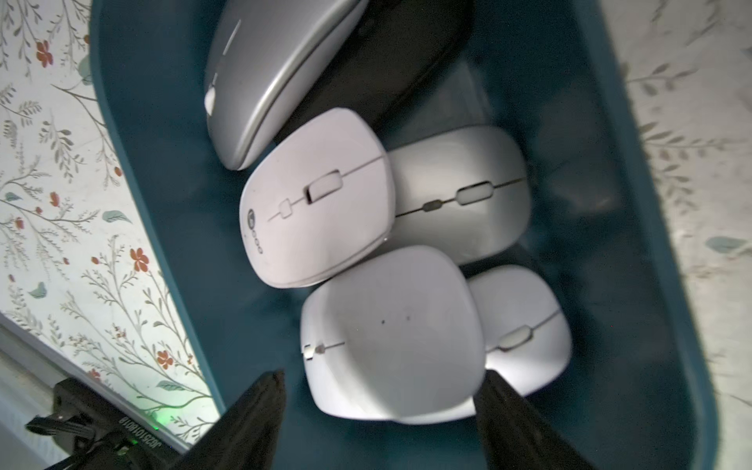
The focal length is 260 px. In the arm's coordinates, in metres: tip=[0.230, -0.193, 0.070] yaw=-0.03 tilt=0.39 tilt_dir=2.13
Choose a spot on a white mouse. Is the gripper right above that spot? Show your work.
White mouse: pixel (393, 351)
Going straight down, the gripper lands at: (380, 369)
Gap right in the image ≈ 0.005 m
Gap up in the image ≈ 0.007 m
Image right, in the arm's axes = (cos(yaw), sin(yaw)) = (cos(-0.03), sin(-0.03)) = (1.000, -0.030)
Image up, in the arm's axes = (-sin(yaw), cos(yaw)) = (0.030, 1.000)
Move = gap right * image right + gap up * image up = 0.005 * (1.000, -0.030) + 0.007 * (0.030, 1.000) = (0.005, 0.007) m
Target = tip + move = (0.230, -0.193) + (0.005, 0.007) = (0.235, -0.186) m
Length of the move = sqrt(0.005^2 + 0.007^2) = 0.009 m
Lined up (within 0.02 m)? 0.009 < 0.02, so yes
